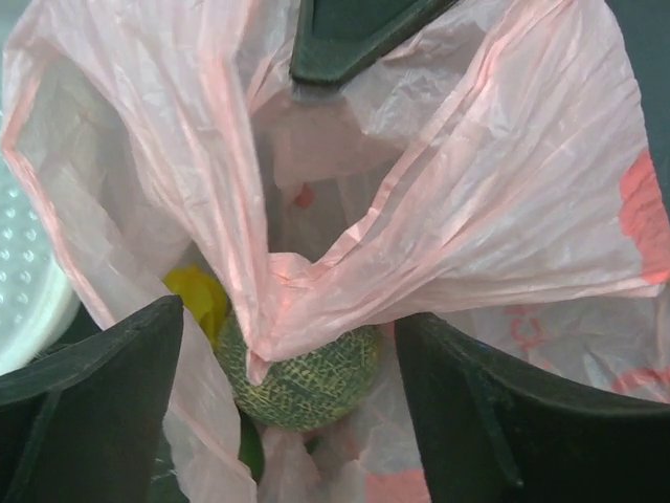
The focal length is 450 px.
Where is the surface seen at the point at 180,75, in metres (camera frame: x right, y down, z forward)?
(-0.041, -0.046, 0.116)

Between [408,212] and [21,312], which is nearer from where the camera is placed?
[408,212]

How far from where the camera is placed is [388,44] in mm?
121

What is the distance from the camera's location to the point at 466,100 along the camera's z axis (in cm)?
11.6

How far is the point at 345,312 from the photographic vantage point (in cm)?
12.0

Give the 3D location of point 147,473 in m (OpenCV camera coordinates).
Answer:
(-0.049, 0.057, 0.112)

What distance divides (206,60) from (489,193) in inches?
3.12

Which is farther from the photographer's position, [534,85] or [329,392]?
[329,392]

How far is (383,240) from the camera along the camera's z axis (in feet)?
0.38

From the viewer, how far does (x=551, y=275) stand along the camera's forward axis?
0.13m

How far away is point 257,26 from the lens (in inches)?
4.67

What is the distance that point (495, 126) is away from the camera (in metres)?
0.12

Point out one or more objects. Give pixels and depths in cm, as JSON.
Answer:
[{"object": "melon", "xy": [308, 377], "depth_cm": 27.9}, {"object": "bag", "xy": [487, 190], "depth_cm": 11.5}]

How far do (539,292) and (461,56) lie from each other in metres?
0.07

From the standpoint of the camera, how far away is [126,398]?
98mm

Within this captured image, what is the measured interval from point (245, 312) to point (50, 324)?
6.36 inches

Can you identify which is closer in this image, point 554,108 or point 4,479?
point 4,479

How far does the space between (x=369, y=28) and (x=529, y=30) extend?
0.04m
